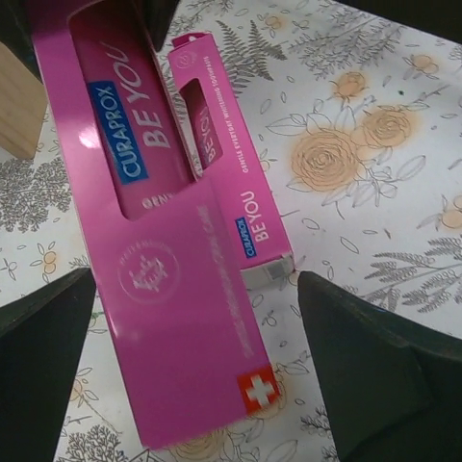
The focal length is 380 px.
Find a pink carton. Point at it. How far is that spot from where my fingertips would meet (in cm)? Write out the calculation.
Where the fingertips would meet: at (194, 280), depth ~ 14.9 cm
Pink carton: at (196, 370), depth ~ 9.1 cm
Ahead = object depth - fingertip depth = 9.1 - 14.9 = -5.8 cm
Right of the fingertips ~ 0.1 cm
Down from the fingertips ~ 1.5 cm
Straight-line distance = sqrt(ahead**2 + right**2 + down**2) = sqrt((-5.8)**2 + 0.1**2 + 1.5**2) = 6.0 cm
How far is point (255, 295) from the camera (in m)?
0.218
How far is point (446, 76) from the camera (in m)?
0.228
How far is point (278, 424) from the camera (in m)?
0.193
